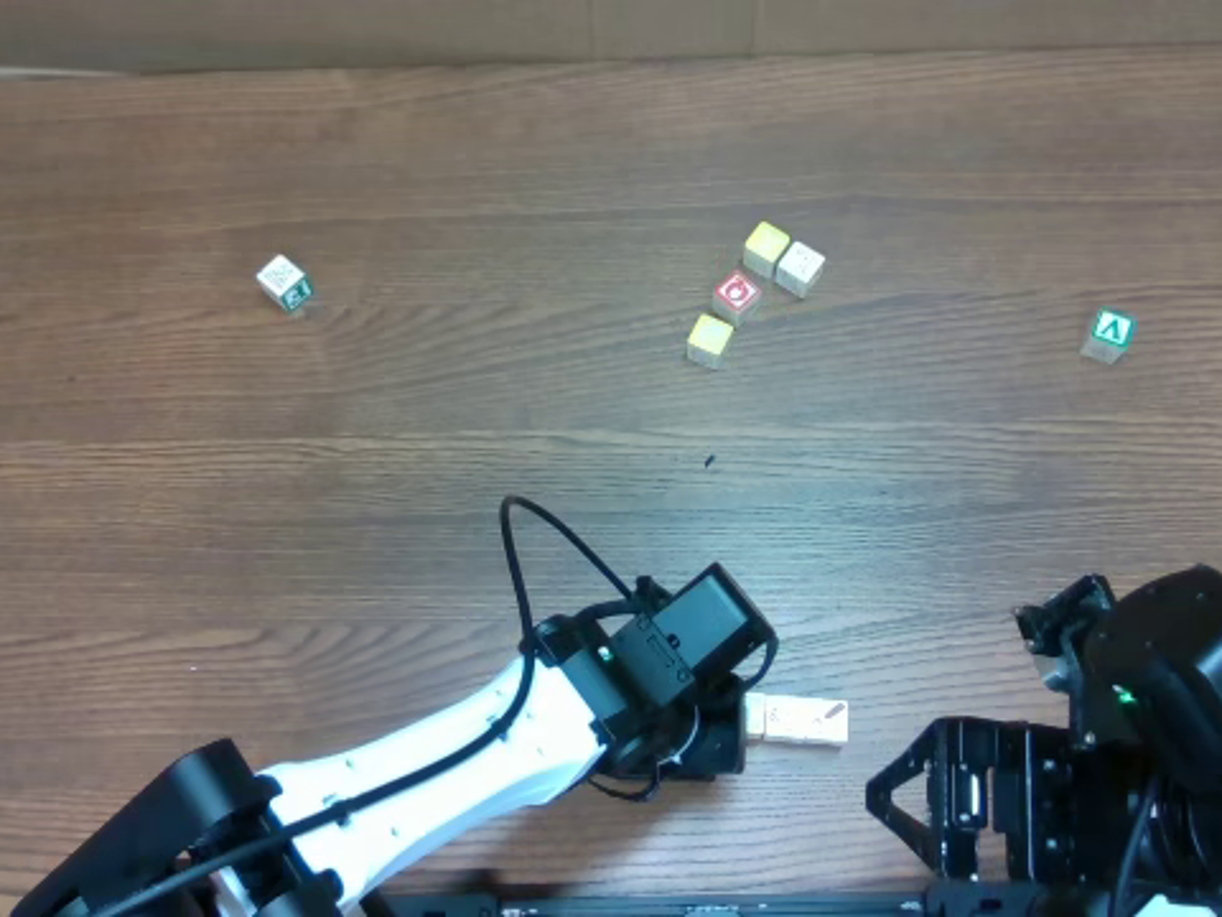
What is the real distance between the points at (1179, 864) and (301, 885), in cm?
33.7
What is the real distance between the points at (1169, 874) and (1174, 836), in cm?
1.7
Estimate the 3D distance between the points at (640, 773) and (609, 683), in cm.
18.3
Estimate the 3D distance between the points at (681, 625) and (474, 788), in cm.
18.3
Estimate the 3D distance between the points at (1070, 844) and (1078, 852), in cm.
0.4
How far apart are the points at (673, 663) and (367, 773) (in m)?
0.217
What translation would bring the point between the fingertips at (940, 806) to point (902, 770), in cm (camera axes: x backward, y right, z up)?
5.1, -3.1, 3.2
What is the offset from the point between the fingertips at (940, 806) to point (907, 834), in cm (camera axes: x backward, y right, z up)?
6.3, -3.2, 0.6
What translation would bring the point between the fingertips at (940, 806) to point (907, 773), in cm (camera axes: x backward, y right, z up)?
5.7, -3.0, 3.2
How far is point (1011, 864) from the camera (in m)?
0.484
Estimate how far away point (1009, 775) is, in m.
0.498
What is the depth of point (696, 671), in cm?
66.9
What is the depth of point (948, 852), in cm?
49.1
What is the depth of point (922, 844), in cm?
50.9
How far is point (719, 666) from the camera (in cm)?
67.3
